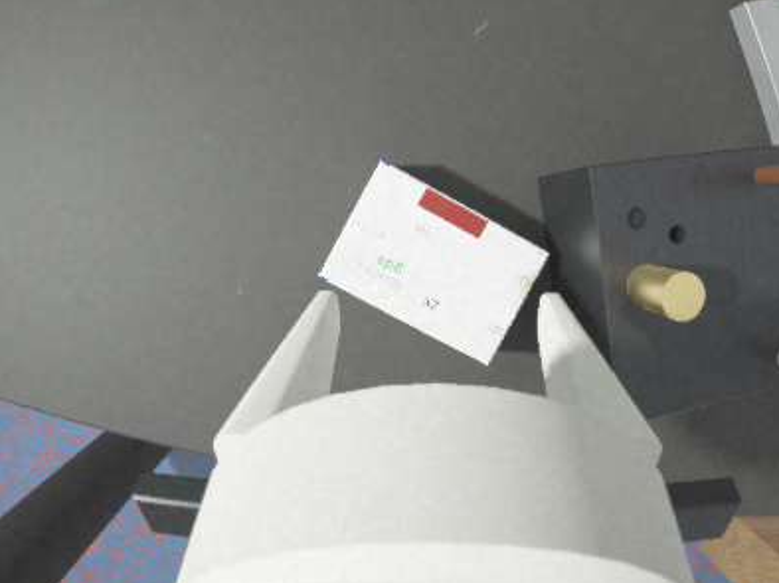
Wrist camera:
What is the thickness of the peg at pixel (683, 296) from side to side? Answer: 13 mm
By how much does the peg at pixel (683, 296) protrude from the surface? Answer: 24 mm
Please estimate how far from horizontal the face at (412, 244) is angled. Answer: 0°
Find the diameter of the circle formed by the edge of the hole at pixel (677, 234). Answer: 6 mm
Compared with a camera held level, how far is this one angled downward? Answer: 83°
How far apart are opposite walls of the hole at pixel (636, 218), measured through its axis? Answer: 6 mm
